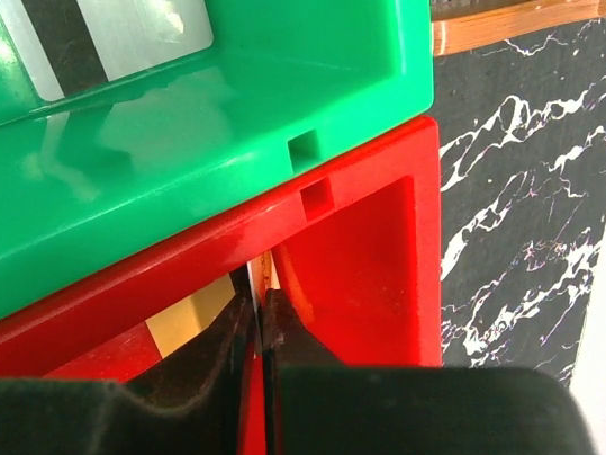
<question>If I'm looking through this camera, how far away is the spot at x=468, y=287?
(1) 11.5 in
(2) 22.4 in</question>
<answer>1</answer>
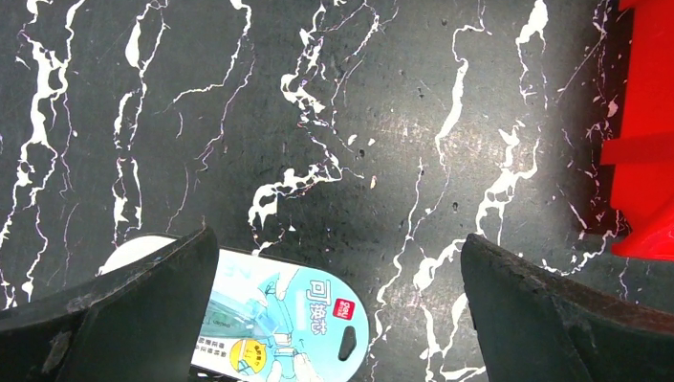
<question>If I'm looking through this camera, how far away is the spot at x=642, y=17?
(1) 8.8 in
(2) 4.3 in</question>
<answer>1</answer>
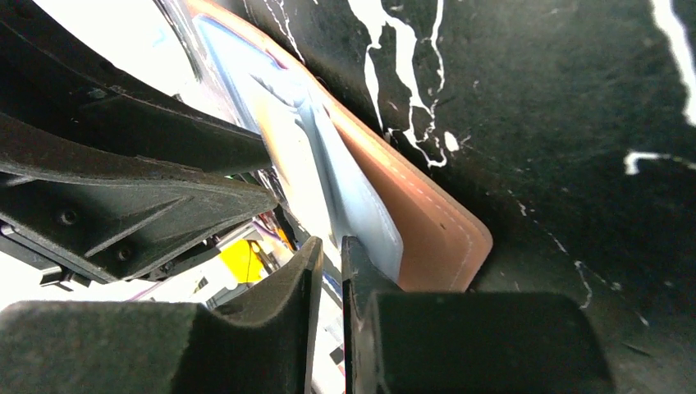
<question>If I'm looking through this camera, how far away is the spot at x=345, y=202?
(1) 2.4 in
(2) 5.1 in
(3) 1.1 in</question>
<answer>2</answer>
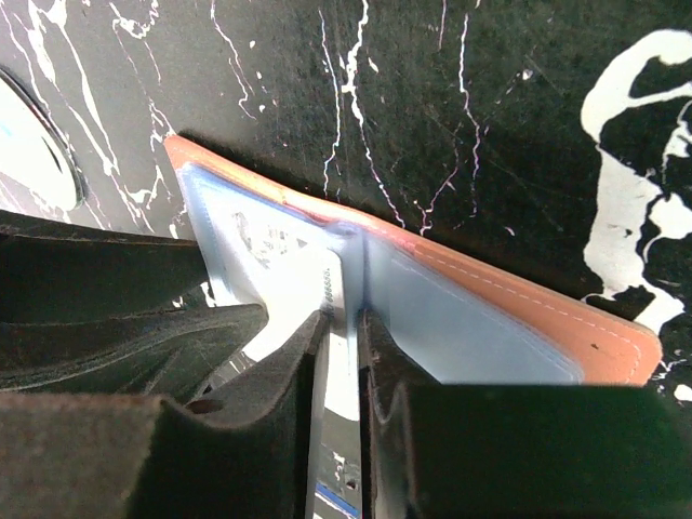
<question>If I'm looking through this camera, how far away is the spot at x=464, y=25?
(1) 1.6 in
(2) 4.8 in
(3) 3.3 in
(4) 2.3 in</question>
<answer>3</answer>
